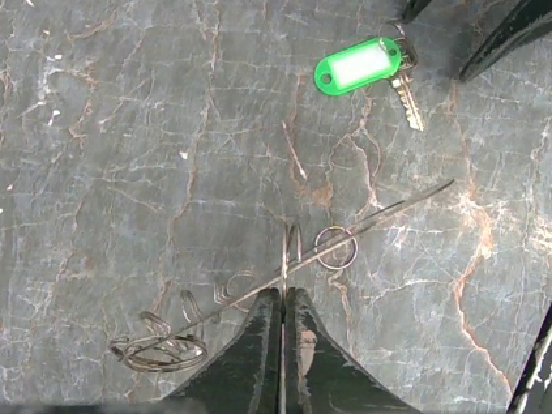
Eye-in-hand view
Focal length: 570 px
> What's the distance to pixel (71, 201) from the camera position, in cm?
about 30.5 cm
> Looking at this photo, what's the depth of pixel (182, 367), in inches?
about 11.6 in
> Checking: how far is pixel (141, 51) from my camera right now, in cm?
about 31.5 cm
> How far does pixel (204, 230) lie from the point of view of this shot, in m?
about 0.302 m
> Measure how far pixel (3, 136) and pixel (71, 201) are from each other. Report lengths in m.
about 0.052 m
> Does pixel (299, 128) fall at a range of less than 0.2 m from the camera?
no
